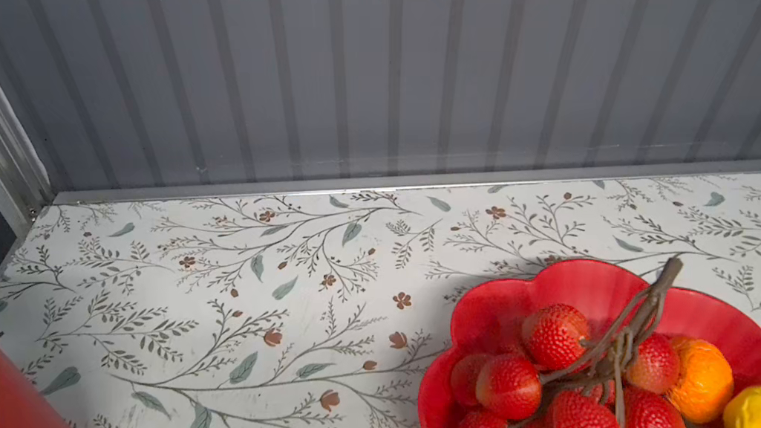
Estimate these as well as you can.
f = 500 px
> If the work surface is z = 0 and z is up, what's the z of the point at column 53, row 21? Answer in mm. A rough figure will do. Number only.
170
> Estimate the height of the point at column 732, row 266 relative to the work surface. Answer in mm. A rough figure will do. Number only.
0
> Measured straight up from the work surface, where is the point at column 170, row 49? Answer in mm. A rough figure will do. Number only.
137
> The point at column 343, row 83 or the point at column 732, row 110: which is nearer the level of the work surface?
point at column 732, row 110
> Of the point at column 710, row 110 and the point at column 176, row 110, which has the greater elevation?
point at column 176, row 110
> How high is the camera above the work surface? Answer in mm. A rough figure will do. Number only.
349
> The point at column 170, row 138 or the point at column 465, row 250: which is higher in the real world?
point at column 170, row 138
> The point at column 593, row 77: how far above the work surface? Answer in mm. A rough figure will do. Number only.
85
